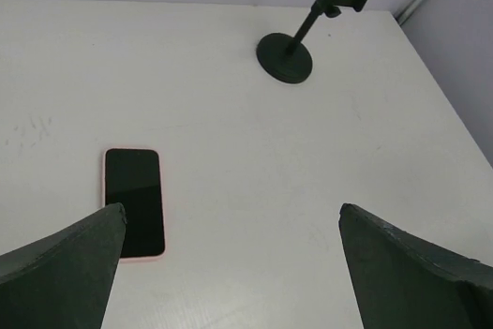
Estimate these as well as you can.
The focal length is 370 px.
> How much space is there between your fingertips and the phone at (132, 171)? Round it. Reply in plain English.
About 14 in from the phone.
